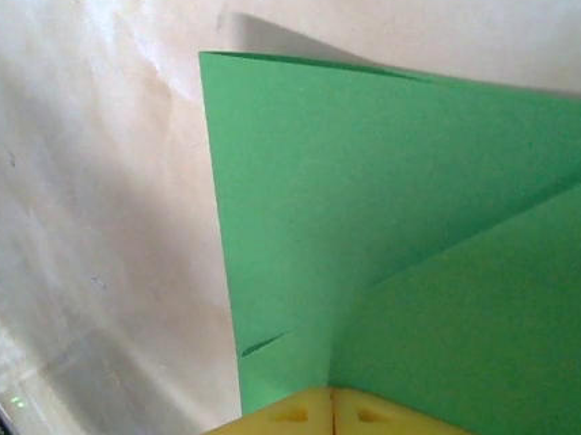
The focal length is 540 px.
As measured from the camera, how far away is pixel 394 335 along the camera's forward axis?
0.254 feet

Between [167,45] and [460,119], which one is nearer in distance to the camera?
[460,119]

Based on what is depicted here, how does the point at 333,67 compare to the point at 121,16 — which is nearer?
the point at 333,67

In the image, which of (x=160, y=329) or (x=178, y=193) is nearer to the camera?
(x=178, y=193)

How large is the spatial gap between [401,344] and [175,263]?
2.41 inches

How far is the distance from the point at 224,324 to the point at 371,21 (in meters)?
0.07

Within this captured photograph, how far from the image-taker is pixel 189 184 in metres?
0.11

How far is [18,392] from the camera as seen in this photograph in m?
0.29

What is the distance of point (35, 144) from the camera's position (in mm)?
162

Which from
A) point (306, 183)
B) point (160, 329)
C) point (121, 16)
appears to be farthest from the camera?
point (160, 329)

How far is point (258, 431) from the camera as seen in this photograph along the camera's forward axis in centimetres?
7.5

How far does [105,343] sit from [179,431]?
0.04 metres

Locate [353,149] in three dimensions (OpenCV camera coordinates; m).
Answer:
(0.009, -0.009, 0.072)

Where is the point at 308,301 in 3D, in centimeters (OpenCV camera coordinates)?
(0.3, 1.4, 8.9)

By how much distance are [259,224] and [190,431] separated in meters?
0.08

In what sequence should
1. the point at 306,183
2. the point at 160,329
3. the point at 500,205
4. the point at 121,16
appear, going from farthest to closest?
the point at 160,329 → the point at 121,16 → the point at 306,183 → the point at 500,205

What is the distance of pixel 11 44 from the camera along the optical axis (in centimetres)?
15.2

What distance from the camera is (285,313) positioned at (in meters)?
0.10

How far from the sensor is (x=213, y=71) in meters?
0.09

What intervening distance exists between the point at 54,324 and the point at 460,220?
18.0cm

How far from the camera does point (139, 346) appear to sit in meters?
0.15

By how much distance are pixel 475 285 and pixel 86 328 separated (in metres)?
0.15

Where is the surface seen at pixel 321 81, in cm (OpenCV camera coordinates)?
(0.4, -1.8, 7.2)
